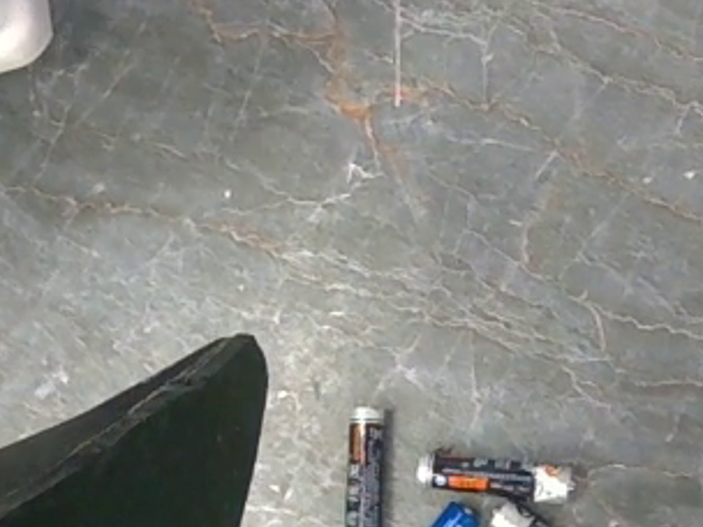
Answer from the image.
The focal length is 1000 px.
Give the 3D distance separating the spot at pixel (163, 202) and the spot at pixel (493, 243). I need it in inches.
4.0
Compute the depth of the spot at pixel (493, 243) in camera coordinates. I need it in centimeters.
29.2
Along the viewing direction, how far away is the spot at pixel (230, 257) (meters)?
0.309
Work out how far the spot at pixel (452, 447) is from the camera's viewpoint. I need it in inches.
11.1
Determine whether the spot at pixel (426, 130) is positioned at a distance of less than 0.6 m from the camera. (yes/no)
yes
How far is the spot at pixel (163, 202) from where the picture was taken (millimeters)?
317
